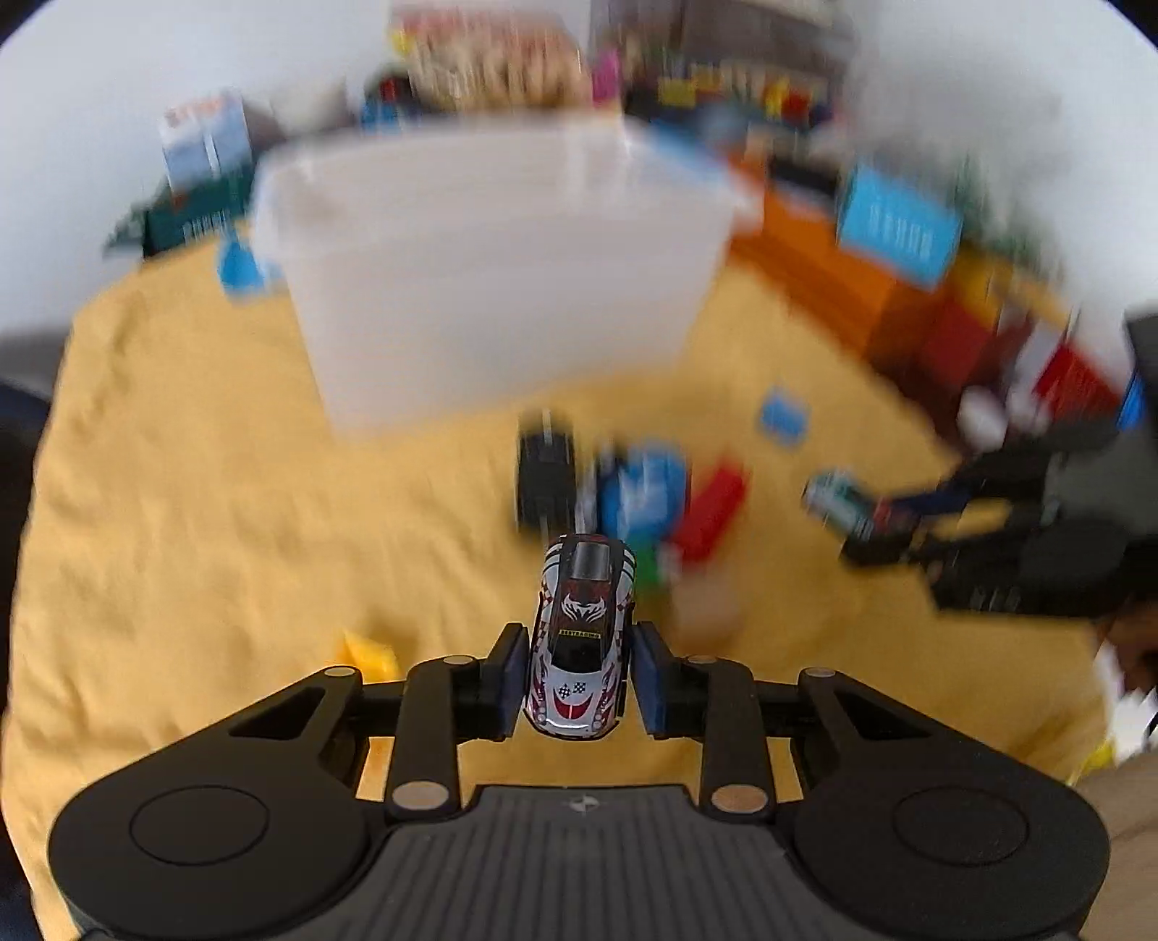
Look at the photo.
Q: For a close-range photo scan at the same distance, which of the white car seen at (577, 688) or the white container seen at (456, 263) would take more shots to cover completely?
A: The white container
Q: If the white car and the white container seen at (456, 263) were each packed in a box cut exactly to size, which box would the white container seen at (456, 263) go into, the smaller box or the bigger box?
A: The bigger box
